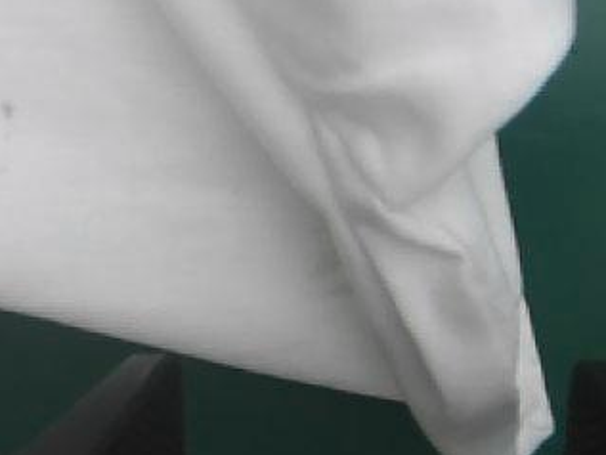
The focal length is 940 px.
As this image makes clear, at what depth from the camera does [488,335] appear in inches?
6.27

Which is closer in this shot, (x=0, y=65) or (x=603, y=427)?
(x=603, y=427)

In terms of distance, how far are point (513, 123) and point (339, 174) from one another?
3.4cm

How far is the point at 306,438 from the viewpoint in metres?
0.19

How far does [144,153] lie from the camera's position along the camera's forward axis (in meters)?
0.17

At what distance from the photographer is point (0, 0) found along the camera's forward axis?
0.549 ft

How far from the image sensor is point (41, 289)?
7.19 inches

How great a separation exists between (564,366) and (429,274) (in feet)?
0.14

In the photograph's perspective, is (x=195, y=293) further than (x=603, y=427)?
Yes

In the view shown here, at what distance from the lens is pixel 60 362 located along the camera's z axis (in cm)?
18.9

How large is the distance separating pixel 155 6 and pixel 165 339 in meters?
0.06

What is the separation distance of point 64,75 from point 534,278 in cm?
9.3

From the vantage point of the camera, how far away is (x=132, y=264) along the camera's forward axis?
17.9 cm

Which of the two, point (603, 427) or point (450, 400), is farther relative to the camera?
point (450, 400)

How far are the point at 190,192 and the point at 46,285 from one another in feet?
0.11

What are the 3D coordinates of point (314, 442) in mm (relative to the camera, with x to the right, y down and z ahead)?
(2, 43, 190)

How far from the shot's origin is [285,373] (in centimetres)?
18.4

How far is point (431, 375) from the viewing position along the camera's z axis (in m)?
0.17

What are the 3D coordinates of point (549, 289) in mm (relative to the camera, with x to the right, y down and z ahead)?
(46, 12, 175)

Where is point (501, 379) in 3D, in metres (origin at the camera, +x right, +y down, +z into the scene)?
(0.034, 0.026, 0.163)

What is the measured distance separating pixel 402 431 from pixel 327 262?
3.9 centimetres
